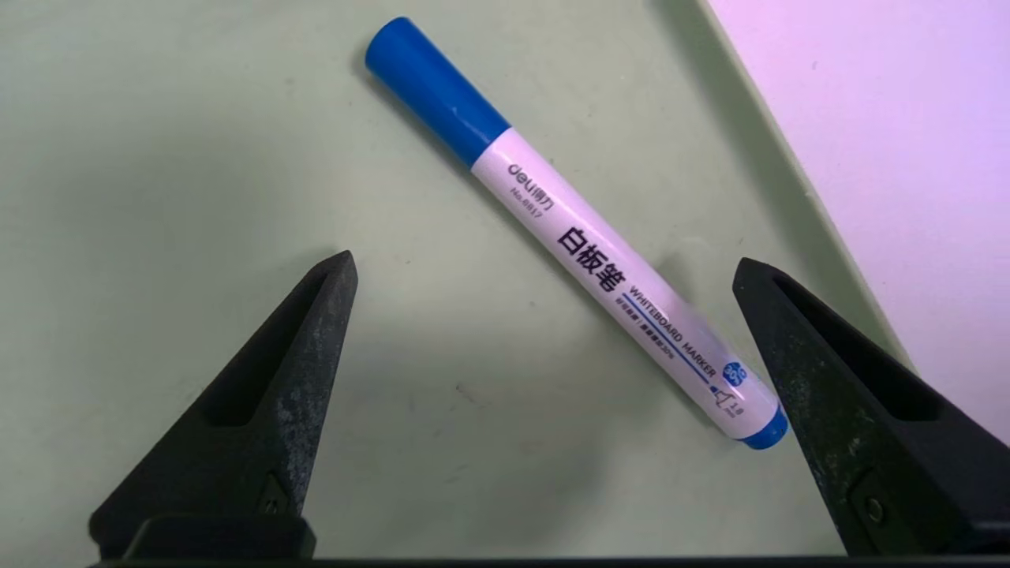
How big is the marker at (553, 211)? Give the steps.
Real size ≈ 14.4 cm
Endpoints: (378, 33), (777, 440)
Size in the image = √((777 − 378)² + (440 − 33)²) = 570 px
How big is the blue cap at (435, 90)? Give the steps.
Real size ≈ 3.8 cm
Endpoints: (377, 32), (489, 144)
Size in the image = √((489 − 377)² + (144 − 32)²) = 158 px
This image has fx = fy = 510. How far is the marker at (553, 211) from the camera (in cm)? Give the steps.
Depth = focal length × real size / size in the image = 510 × 14.4 / 570 = 12.9 cm
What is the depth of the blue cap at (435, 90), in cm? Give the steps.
Depth = focal length × real size / size in the image = 510 × 3.8 / 158 = 12.3 cm
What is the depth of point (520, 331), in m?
0.140
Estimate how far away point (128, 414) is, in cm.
12.8
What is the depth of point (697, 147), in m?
0.147
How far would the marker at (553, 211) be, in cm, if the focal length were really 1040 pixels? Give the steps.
Depth = focal length × real size / size in the image = 1040 × 14.4 / 570 = 26.3 cm
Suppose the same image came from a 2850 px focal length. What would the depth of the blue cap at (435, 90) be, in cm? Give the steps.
Depth = focal length × real size / size in the image = 2850 × 3.8 / 158 = 68.5 cm
